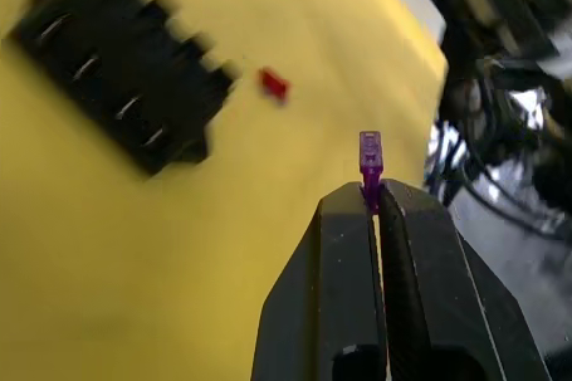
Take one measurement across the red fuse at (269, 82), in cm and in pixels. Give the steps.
Physical size ≈ 1.9 cm
Edges: (259, 75), (287, 94)
Apparent size = √((287 - 259)² + (94 - 75)²) = 34 px
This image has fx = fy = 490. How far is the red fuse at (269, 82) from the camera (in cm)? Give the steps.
Depth = focal length × physical size / apparent size = 490 × 1.9 / 34 = 27.4 cm
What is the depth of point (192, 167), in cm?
20.4
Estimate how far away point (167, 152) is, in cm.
17.8
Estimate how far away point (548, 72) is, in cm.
22.0
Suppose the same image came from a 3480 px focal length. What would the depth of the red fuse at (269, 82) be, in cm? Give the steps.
Depth = focal length × physical size / apparent size = 3480 × 1.9 / 34 = 194.5 cm
